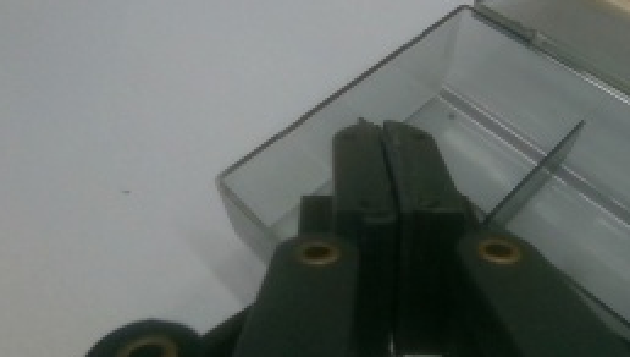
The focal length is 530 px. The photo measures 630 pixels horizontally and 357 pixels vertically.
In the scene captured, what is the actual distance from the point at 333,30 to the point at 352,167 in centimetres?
19.1

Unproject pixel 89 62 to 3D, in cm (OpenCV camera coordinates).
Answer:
(-11.2, -5.8, 26.2)

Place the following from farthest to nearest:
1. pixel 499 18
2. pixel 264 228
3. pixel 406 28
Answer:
pixel 406 28 → pixel 499 18 → pixel 264 228

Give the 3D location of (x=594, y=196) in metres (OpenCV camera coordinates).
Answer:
(0.107, 0.007, 0.200)

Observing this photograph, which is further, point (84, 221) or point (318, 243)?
point (84, 221)

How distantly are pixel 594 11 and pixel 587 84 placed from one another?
0.10m

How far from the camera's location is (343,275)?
0.07m

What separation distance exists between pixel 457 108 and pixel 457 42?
0.097ft

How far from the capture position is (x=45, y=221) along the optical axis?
0.21 meters

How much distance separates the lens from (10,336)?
0.19 meters

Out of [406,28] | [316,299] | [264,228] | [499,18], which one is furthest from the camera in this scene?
[406,28]

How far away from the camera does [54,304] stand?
19.3 cm

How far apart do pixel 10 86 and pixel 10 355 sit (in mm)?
132

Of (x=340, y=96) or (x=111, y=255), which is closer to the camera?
(x=340, y=96)

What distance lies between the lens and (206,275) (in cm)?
19.6

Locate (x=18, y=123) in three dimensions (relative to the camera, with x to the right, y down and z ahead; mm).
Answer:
(-133, -25, 241)

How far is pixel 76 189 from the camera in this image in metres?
0.22

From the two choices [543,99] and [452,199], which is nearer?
[452,199]

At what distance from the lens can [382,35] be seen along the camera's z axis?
263mm

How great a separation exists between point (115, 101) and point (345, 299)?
0.21m

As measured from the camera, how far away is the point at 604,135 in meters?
0.19

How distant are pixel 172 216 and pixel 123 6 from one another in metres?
0.14

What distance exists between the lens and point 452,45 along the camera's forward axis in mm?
215
